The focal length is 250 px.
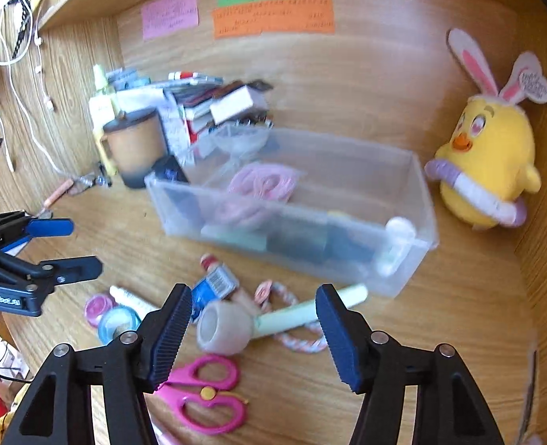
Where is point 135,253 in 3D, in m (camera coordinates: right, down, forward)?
(-0.155, 0.035, 0.244)

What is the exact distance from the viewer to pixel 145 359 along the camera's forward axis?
0.061 m

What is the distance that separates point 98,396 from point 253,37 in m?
0.506

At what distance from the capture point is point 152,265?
0.232 m

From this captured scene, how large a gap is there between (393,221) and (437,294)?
89mm

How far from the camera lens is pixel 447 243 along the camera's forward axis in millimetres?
242

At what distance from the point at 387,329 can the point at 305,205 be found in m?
0.175

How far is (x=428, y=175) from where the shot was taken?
0.962 feet

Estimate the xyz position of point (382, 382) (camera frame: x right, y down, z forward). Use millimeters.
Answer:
(32, 44, 54)

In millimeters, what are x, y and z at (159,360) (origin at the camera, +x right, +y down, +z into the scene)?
(-36, 45, 65)

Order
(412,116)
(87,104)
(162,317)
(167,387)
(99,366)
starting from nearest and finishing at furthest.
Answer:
1. (99,366)
2. (162,317)
3. (167,387)
4. (412,116)
5. (87,104)

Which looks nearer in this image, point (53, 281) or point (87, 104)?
point (53, 281)

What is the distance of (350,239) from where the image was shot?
6.78 inches

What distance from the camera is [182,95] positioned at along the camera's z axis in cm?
32.2

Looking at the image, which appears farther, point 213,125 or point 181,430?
point 213,125

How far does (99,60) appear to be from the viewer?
0.344m

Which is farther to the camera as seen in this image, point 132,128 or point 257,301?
point 132,128

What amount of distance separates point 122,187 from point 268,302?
32.5cm

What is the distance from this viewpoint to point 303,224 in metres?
0.181

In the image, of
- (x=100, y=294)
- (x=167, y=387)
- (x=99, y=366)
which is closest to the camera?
(x=99, y=366)

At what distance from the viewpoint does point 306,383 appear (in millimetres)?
145

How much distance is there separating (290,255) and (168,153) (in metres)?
0.311

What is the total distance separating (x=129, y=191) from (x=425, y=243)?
397 mm
